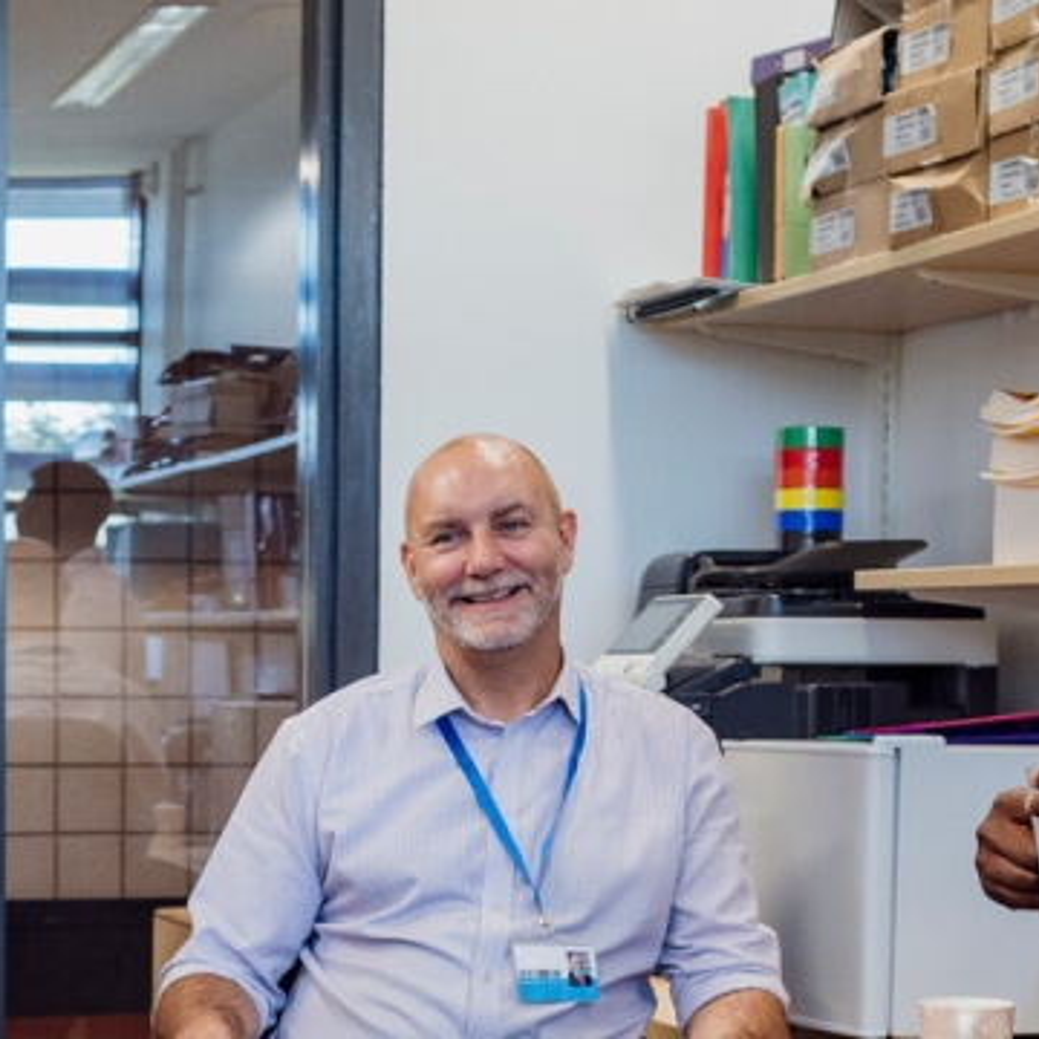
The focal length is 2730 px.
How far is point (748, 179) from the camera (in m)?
3.471
